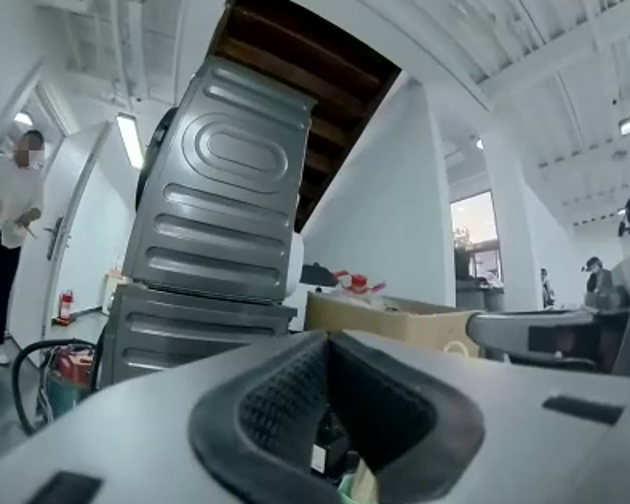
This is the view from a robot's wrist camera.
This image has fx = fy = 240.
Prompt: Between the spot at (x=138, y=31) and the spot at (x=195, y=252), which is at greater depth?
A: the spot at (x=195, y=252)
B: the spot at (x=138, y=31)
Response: B

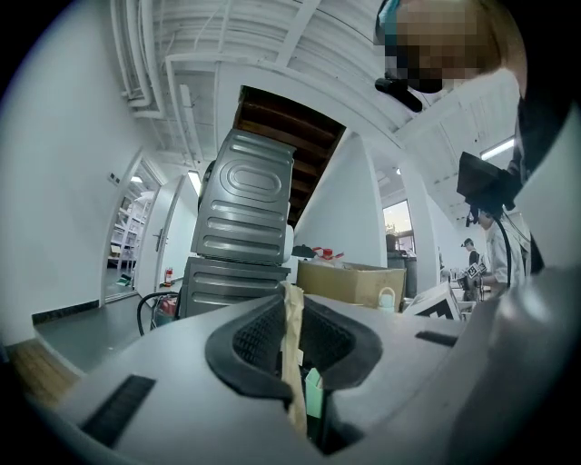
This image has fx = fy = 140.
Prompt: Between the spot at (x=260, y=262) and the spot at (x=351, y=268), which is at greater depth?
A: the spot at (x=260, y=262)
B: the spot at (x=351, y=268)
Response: B

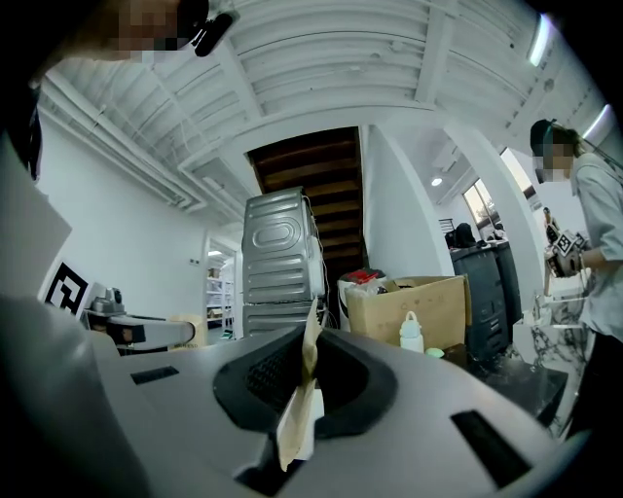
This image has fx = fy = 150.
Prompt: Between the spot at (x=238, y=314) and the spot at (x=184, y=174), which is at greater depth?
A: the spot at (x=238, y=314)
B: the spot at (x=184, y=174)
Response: A

